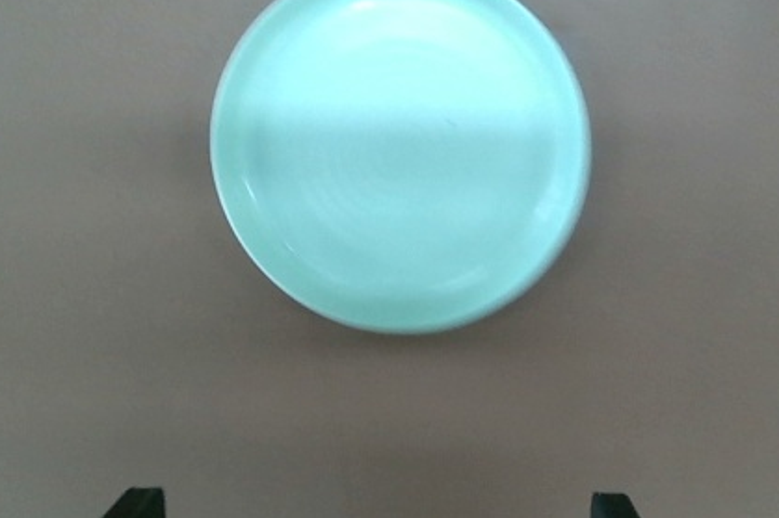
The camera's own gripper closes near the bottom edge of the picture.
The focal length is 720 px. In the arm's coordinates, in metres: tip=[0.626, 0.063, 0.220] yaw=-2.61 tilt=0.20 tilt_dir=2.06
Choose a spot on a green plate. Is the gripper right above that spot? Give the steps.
Green plate: at (400, 143)
Spot straight below the gripper: (409, 233)
Offset right in the image: about -0.004 m
Offset up in the image: about 0.047 m
Image right, in the arm's axes = (cos(yaw), sin(yaw)) = (cos(-2.61), sin(-2.61)) = (-0.862, -0.507)
Image up, in the arm's axes = (-sin(yaw), cos(yaw)) = (0.507, -0.862)
Move = offset right * image right + offset up * image up = -0.004 * (-0.862, -0.507) + 0.047 * (0.507, -0.862) = (0.027, -0.038) m
Target = tip + move = (0.626, 0.063) + (0.027, -0.038) = (0.653, 0.025) m
Length of the move = sqrt(0.027^2 + (-0.038)^2) = 0.047 m
Lined up (within 0.02 m)? 0.047 >= 0.02, so no
